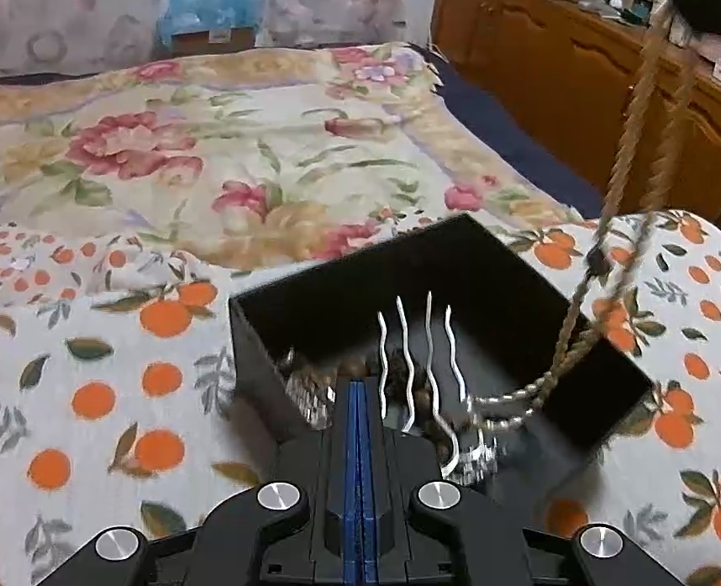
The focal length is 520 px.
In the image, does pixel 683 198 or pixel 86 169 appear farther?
pixel 683 198

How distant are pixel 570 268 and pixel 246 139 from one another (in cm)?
77.3

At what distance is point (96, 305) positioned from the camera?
0.815 feet

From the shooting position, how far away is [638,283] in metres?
0.322

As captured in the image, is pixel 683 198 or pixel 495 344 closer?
pixel 495 344

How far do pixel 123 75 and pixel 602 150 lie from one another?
136.7cm

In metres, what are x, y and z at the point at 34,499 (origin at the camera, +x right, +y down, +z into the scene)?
(-0.136, 0.089, 0.173)

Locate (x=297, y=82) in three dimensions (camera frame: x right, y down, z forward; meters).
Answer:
(-0.152, -0.501, 1.158)

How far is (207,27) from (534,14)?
114.2 centimetres

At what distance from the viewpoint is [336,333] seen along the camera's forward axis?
0.235 meters

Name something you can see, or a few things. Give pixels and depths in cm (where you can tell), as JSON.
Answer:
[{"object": "cloth", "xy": [39, 416], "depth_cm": 20.1}, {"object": "silver hair comb", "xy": [425, 357], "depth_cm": 24.4}, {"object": "open black box", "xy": [442, 273], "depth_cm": 25.4}, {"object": "necklace", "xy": [625, 158]}]

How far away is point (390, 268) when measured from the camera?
0.235m

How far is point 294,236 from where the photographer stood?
2.372 ft

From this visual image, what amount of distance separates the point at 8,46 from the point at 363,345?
1.966 metres

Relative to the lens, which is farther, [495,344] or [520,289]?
[495,344]

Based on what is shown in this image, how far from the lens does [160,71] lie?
3.662 feet

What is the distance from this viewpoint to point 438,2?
1985mm

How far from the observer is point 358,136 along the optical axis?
994 mm
